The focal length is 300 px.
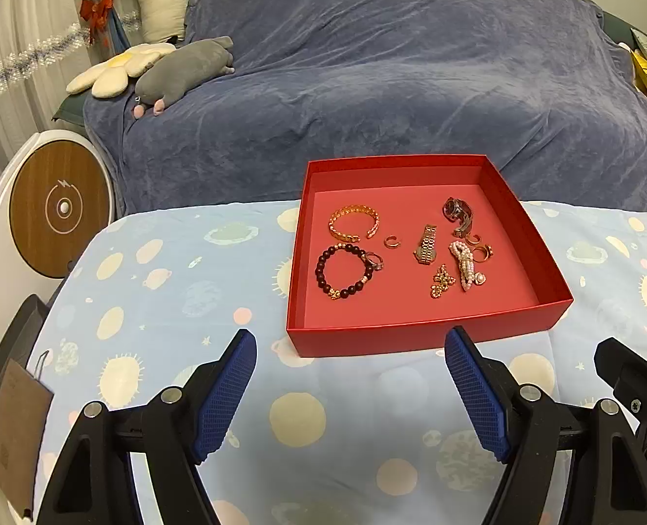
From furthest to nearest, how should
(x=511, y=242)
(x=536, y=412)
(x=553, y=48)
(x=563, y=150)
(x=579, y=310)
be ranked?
(x=553, y=48)
(x=563, y=150)
(x=511, y=242)
(x=579, y=310)
(x=536, y=412)

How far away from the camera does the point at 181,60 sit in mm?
824

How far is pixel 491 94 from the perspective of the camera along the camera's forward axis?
0.639 m

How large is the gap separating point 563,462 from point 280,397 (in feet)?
0.805

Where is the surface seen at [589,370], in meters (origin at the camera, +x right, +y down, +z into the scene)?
(0.242, 0.104, 0.185)

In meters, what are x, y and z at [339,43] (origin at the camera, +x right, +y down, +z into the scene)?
(0.040, -0.801, 0.898)

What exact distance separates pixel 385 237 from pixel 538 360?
0.681 feet

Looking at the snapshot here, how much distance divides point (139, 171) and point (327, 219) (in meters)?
0.890

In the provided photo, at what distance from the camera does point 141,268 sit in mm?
357

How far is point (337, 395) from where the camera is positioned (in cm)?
22.5

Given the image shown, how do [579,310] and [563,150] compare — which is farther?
[563,150]

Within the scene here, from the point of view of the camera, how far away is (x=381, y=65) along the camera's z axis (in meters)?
0.822

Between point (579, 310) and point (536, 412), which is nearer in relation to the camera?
point (536, 412)

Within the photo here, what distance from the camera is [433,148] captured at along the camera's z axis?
2.360 feet

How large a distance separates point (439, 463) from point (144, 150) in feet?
3.619

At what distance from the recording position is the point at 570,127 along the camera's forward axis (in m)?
0.585

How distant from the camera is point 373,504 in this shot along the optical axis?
16.3cm

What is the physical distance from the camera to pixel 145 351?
0.271 meters

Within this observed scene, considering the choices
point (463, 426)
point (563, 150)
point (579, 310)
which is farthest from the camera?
point (563, 150)

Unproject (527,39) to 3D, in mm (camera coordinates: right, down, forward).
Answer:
(780, -887, 739)

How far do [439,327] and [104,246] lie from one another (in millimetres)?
502

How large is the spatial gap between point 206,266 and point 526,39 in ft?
4.398
